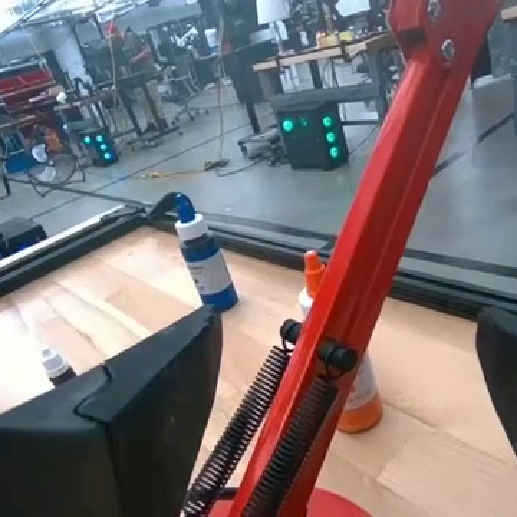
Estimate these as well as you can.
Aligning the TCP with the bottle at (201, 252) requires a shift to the left.
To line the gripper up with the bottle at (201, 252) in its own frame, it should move 11.2 centimeters left and 9.1 centimeters down.
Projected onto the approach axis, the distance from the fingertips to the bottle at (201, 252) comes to 31.0 centimeters.
